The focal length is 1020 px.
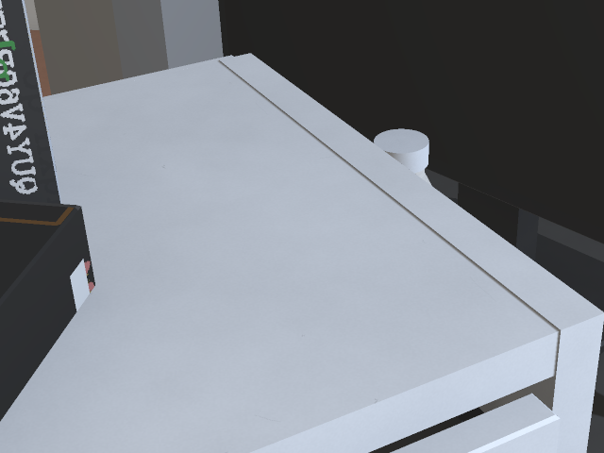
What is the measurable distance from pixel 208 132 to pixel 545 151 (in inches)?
13.03

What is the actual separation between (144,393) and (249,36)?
624mm

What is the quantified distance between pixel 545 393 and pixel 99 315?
128 mm

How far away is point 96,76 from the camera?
1951 millimetres

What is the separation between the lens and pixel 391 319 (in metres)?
0.28

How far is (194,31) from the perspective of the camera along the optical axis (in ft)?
5.41

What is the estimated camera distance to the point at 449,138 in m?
0.72

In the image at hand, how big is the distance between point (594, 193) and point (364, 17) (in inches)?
8.43

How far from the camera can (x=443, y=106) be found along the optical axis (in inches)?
27.98

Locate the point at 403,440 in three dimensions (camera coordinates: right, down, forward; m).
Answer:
(0.034, 0.071, 0.340)

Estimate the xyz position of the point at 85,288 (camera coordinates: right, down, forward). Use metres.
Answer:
(-0.062, 0.018, 0.293)

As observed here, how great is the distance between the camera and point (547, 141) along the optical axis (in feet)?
2.14

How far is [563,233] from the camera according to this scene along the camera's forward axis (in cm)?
82.5

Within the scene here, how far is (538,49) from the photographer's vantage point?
630 millimetres

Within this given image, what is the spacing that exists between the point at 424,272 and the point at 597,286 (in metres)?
0.48

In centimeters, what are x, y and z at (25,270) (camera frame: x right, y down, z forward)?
(-6.9, 1.1, 25.8)

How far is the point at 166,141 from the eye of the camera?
38.3 centimetres
